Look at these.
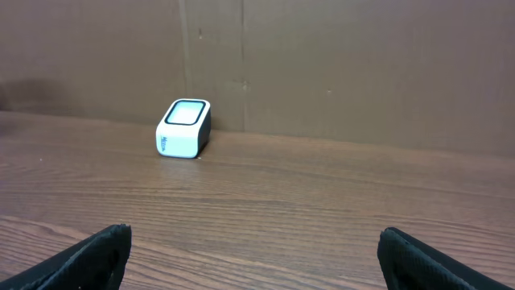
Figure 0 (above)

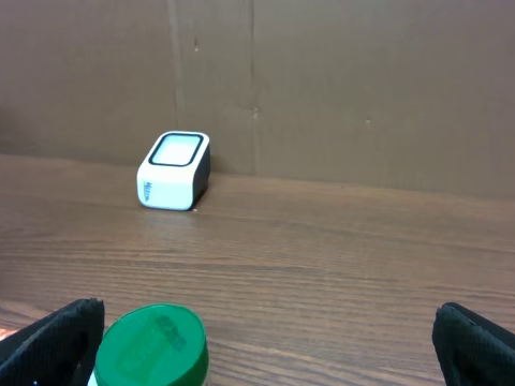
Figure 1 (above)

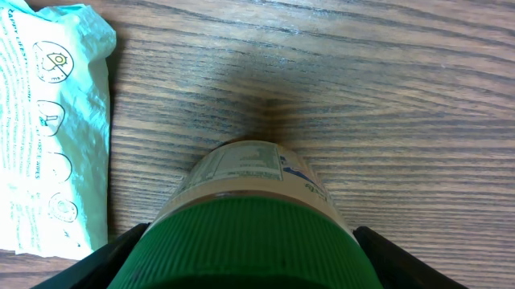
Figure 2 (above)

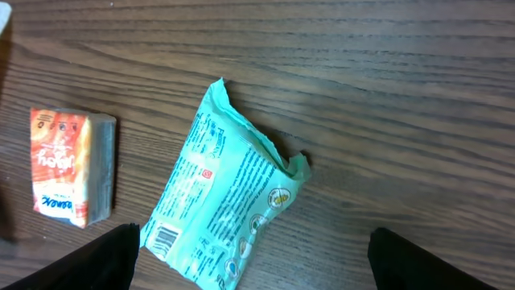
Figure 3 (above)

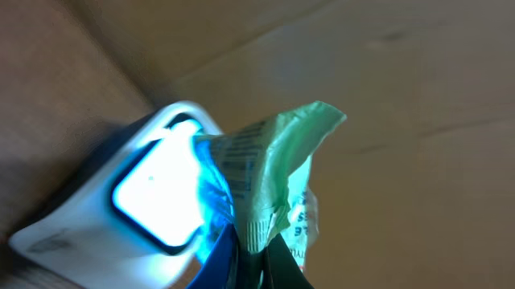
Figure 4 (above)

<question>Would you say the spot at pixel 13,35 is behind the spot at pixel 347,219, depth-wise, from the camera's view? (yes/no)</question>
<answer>no</answer>
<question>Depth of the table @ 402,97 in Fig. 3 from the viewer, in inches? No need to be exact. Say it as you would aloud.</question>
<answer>five inches</answer>
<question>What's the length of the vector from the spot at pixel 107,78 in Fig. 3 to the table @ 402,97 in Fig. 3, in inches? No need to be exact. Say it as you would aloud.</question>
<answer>eight inches</answer>
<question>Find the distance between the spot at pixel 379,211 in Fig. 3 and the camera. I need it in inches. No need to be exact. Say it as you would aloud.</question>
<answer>six inches</answer>
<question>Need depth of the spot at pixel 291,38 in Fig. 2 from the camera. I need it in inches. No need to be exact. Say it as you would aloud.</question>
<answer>four inches</answer>
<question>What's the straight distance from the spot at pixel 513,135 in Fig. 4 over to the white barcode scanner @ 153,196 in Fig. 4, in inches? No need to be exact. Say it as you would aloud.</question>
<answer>eleven inches</answer>
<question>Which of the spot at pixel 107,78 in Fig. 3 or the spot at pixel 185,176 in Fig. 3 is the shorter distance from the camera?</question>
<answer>the spot at pixel 185,176 in Fig. 3</answer>
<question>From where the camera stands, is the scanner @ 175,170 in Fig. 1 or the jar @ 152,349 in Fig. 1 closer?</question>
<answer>the jar</answer>
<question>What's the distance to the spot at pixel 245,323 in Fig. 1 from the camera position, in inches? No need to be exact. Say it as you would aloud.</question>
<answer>thirteen inches</answer>
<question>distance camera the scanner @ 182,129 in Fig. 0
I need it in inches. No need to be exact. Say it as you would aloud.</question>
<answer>twenty inches</answer>
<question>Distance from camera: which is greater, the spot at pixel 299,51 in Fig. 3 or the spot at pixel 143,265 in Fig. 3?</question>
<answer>the spot at pixel 143,265 in Fig. 3</answer>
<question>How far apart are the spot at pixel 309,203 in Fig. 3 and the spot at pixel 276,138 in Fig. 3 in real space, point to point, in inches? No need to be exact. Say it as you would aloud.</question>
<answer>two inches</answer>
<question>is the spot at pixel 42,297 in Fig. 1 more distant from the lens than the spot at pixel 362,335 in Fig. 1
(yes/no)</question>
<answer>yes</answer>
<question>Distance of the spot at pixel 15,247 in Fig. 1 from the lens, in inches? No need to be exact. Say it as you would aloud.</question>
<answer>eighteen inches</answer>
